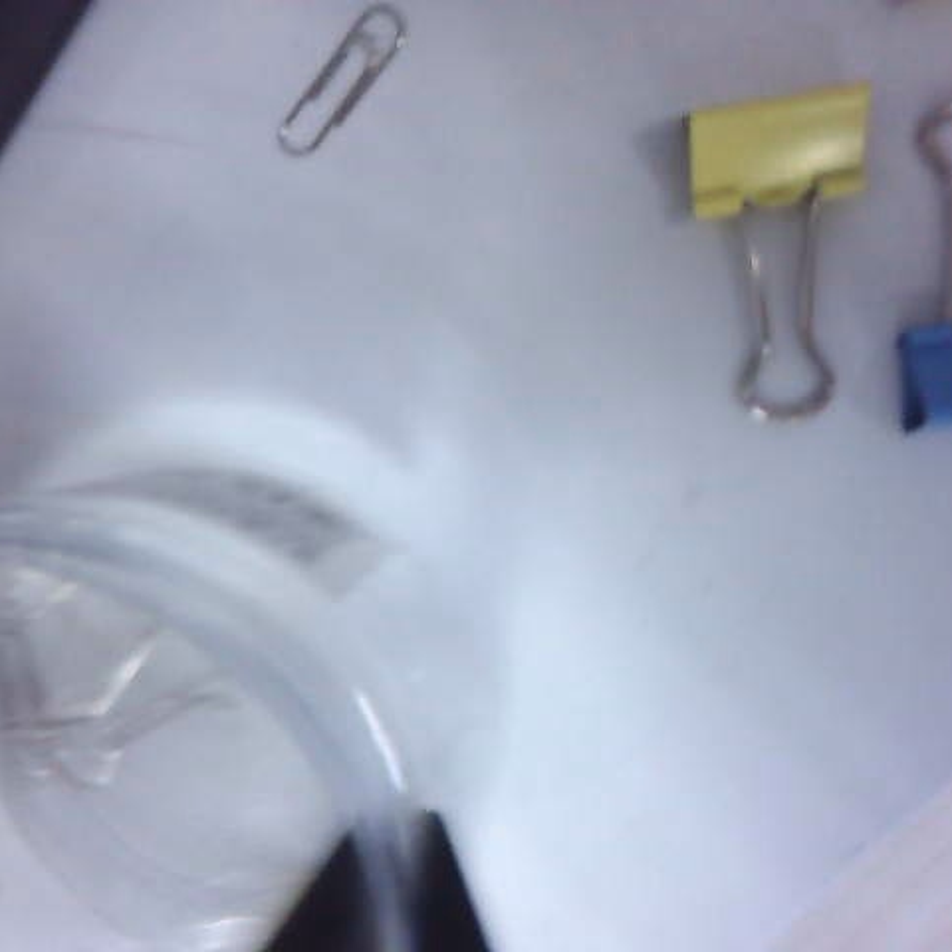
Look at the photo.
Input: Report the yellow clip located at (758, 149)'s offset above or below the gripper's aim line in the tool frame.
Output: 0.057 m up
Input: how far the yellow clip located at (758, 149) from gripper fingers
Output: ~0.107 m
